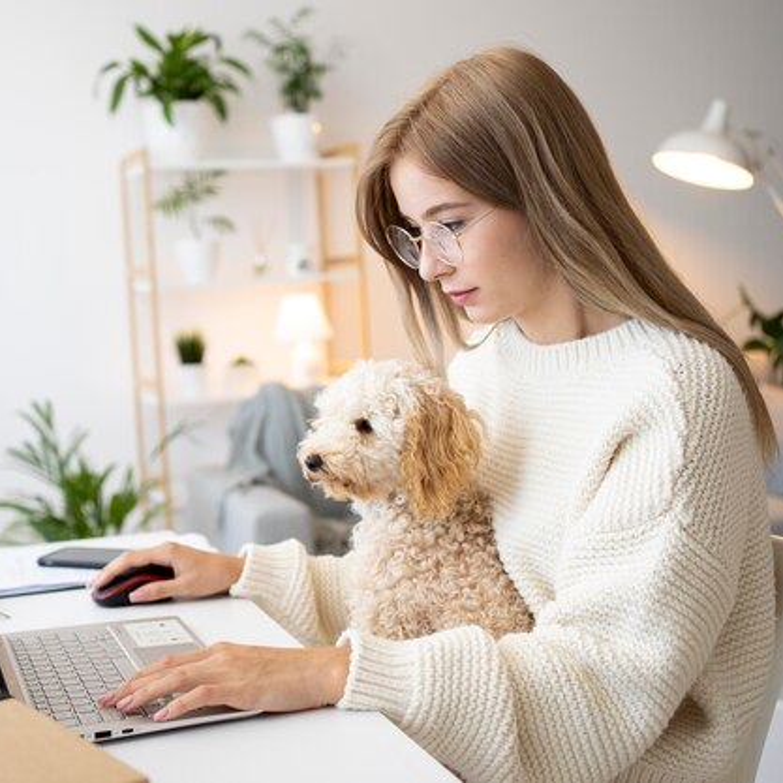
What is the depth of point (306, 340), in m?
3.918
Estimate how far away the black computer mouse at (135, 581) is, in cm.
144.8
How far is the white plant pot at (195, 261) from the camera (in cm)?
377.5
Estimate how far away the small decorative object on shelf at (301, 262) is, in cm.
395.3
